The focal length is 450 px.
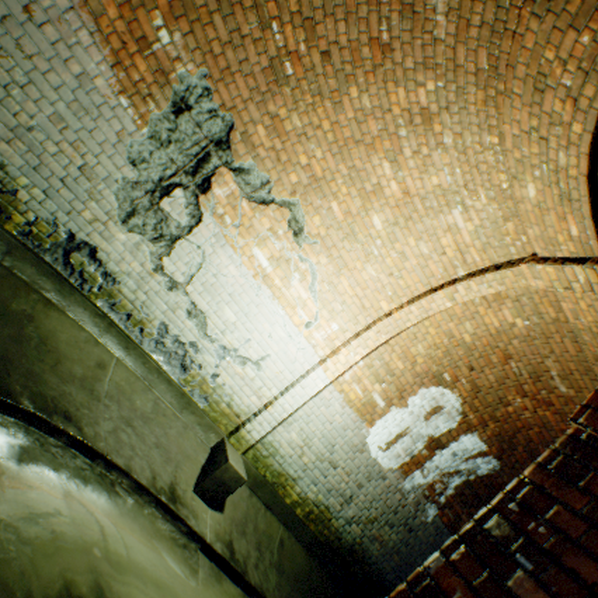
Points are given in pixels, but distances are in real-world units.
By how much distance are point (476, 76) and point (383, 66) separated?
0.87 meters

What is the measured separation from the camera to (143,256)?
511 centimetres

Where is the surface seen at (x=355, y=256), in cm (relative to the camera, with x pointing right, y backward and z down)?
(76, -592, -54)

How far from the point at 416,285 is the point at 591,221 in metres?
2.42

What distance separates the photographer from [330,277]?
6002 millimetres

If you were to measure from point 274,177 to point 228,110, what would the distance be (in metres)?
0.88

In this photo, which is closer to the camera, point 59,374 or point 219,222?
point 59,374

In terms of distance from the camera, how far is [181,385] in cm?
578

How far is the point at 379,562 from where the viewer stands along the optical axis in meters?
6.80

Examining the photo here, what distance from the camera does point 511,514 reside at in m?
1.67

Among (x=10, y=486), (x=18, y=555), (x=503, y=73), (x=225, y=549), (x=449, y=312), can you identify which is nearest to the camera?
(x=18, y=555)

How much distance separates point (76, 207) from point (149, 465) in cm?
267

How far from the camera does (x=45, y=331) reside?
4.47 metres

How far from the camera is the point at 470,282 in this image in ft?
17.8

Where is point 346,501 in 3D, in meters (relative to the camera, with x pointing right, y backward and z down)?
(0.73, -6.56, 3.11)

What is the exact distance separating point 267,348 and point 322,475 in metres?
2.12

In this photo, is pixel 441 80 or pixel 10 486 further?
pixel 441 80

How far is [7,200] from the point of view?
4.15 meters

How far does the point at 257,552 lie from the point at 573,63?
19.3ft

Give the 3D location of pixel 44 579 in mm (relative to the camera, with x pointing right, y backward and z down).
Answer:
(-1485, -2605, 1649)

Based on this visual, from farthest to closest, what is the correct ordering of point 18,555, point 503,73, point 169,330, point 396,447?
point 396,447 → point 169,330 → point 503,73 → point 18,555

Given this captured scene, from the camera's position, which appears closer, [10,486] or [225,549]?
[10,486]

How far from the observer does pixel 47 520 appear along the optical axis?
3.01 m
